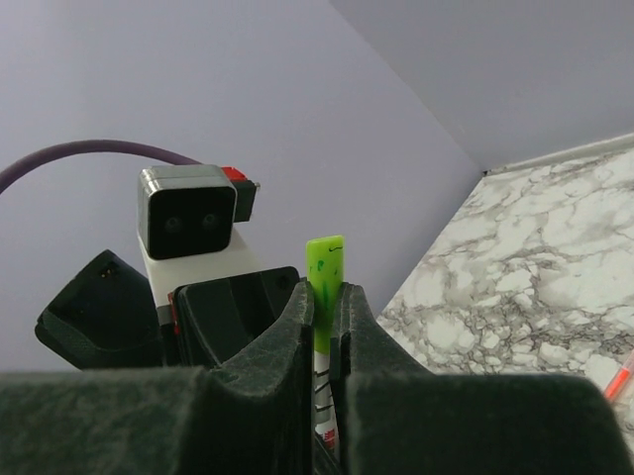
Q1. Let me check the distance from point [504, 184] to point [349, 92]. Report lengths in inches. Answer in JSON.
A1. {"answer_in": 14}

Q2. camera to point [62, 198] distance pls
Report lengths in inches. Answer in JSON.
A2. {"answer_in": 27}

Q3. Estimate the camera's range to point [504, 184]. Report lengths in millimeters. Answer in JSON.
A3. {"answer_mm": 773}

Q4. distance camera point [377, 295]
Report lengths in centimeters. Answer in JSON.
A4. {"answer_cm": 84}

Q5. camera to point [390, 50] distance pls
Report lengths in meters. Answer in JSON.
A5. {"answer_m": 0.82}

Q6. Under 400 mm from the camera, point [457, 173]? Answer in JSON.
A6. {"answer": false}

